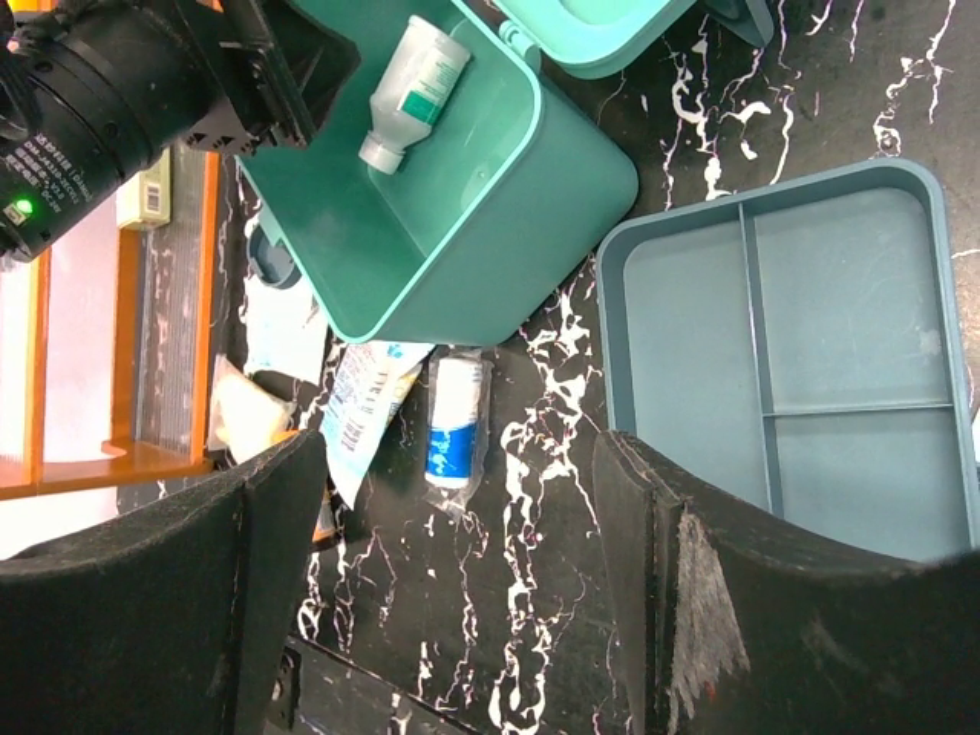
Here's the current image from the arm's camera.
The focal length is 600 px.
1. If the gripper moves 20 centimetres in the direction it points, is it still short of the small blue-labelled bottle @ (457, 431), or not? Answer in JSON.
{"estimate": false}
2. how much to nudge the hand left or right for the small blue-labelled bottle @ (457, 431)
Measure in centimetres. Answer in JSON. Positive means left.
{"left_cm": 1.1}
